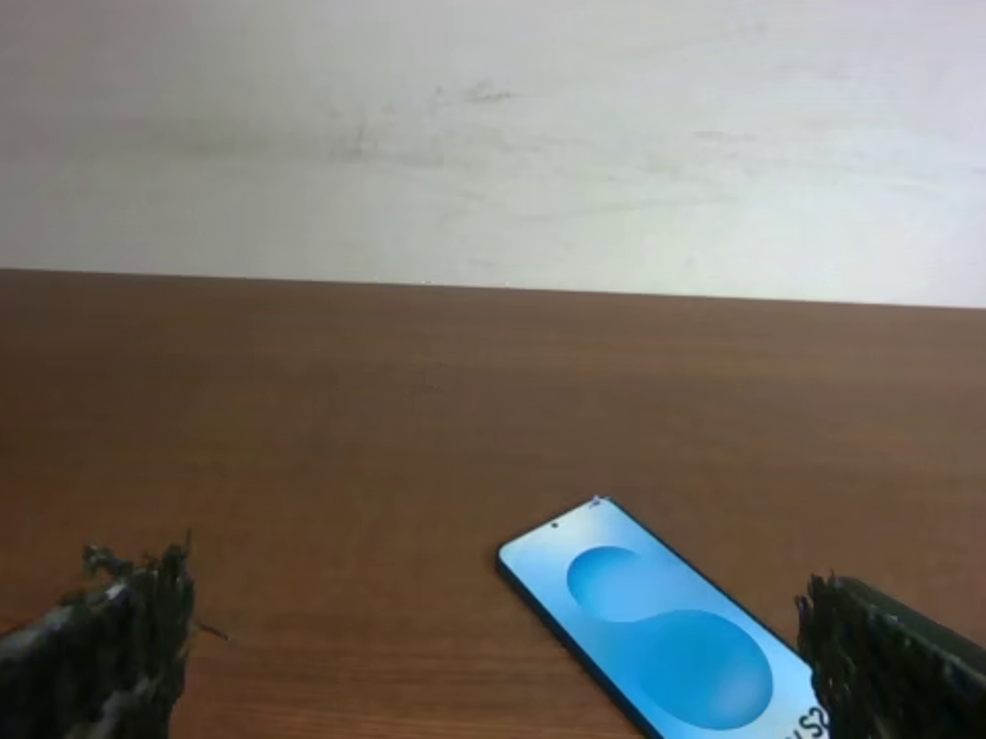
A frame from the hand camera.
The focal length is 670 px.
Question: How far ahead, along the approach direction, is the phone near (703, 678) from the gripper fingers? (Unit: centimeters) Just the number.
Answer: 11.6

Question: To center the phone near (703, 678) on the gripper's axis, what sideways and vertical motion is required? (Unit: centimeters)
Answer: 7.9 right / 15.9 down

